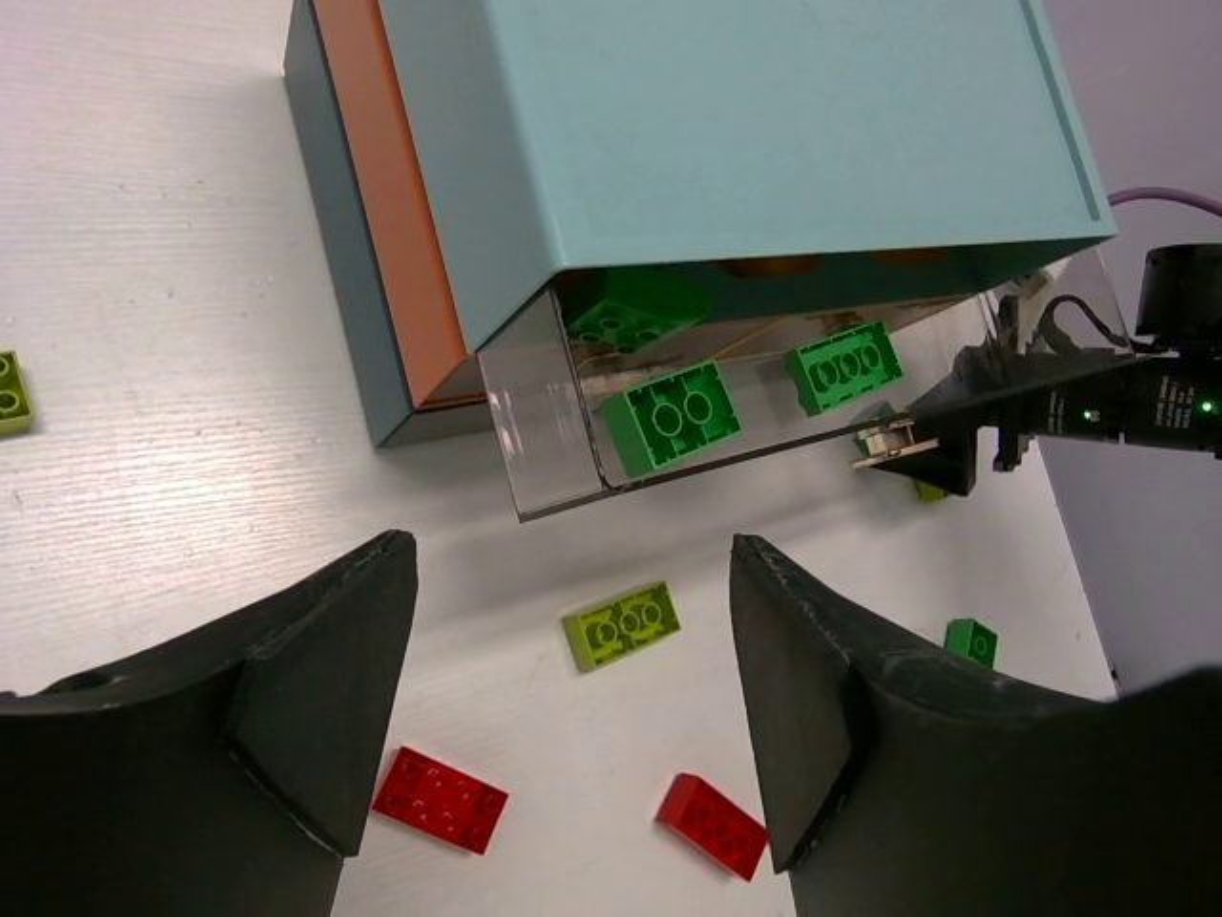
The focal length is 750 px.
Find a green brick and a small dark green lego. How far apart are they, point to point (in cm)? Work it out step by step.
Green brick: at (608, 631), depth ~ 44.1 cm
Small dark green lego: at (969, 639), depth ~ 57.3 cm
Offset in the image plane ~ 28.2 cm
Depth offset = 57.3 - 44.1 = 13.2 cm
Distance = sqrt(offset in the image plane**2 + depth offset**2) = sqrt(28.2**2 + 13.2**2) = 31.1 cm
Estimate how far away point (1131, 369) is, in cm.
44.5
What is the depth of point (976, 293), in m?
0.43
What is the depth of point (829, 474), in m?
0.57
